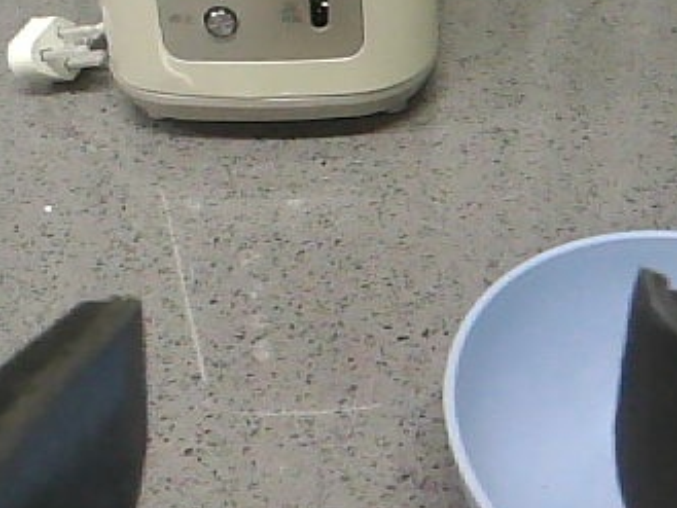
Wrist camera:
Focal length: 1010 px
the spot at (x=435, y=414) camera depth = 33.2cm
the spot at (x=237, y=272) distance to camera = 38.6cm
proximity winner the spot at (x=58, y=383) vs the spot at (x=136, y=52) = The spot at (x=58, y=383)
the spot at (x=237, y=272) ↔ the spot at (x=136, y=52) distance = 11.0cm
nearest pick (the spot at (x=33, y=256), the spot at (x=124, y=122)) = The spot at (x=33, y=256)
